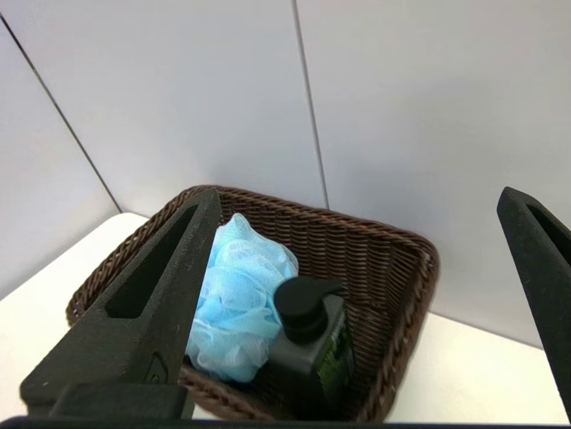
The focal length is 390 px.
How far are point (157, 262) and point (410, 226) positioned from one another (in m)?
0.290

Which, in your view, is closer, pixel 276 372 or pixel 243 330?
pixel 276 372

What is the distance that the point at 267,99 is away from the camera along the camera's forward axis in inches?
13.72

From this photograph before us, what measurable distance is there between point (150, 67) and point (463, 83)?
307 millimetres

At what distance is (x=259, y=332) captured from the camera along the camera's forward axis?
315 millimetres

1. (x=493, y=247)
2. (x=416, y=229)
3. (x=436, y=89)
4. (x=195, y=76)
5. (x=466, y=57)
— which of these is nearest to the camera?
(x=466, y=57)

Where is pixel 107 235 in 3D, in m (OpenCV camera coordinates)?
(-0.265, 0.032, 0.607)

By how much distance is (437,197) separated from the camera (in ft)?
1.014

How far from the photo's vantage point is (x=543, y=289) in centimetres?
8.8

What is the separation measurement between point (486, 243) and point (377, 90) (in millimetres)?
156

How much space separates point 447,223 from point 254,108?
203 mm

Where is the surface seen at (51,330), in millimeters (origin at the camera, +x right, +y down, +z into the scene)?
(-273, 137, 479)

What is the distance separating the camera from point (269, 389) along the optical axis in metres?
0.343

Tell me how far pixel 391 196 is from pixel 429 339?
15.6 cm

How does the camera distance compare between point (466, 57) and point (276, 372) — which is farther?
point (276, 372)

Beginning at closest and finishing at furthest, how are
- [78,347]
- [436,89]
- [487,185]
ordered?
[78,347] < [436,89] < [487,185]

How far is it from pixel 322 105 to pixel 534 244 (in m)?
0.248

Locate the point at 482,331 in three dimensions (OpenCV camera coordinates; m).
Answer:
(0.197, 0.118, 0.368)

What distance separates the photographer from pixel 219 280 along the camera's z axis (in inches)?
12.53

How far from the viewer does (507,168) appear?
0.858 feet

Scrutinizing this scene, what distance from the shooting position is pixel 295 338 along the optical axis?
25.8cm

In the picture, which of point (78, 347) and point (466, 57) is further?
point (466, 57)

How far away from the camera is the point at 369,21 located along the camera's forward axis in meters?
0.256
